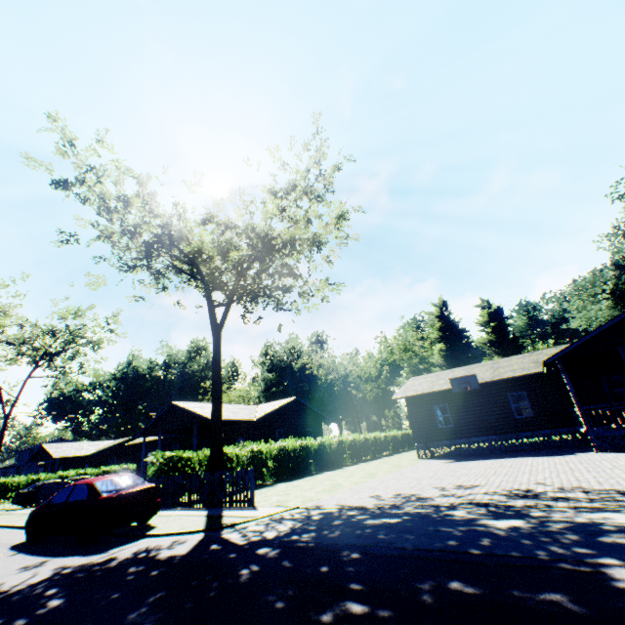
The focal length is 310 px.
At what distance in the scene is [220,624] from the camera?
364 cm

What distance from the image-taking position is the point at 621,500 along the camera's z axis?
6.65 meters

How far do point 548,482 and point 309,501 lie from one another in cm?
758

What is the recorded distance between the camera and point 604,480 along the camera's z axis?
8680mm

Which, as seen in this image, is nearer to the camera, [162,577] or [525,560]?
[525,560]

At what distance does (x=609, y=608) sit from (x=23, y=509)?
1251 inches

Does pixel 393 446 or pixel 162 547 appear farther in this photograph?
pixel 393 446

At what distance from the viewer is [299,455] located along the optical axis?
75.5 feet

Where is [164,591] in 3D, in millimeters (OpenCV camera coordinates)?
(-2260, 4259, 4773)

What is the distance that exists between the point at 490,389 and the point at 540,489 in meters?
14.6

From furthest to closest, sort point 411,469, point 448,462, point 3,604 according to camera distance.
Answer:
point 448,462
point 411,469
point 3,604

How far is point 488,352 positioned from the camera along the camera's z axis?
58438mm

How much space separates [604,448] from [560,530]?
616 inches

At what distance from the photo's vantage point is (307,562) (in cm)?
525

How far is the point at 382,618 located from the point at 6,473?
115 metres

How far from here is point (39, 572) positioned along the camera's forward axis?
657cm

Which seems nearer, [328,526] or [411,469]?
[328,526]

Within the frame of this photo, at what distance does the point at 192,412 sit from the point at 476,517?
23306 millimetres

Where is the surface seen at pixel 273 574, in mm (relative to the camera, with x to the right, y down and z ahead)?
(-603, 4100, 4887)

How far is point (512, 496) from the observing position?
8.18 meters

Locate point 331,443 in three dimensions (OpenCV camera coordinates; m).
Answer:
(1.63, 11.24, 26.73)

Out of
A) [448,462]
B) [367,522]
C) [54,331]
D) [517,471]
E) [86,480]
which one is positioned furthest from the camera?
[54,331]

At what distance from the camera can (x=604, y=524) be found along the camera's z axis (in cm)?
515
